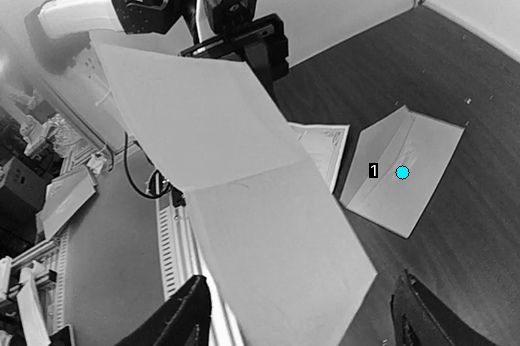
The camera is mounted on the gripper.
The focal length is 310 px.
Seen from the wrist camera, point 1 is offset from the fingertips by 16.7 cm right.
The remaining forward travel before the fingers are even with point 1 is 34.8 cm.
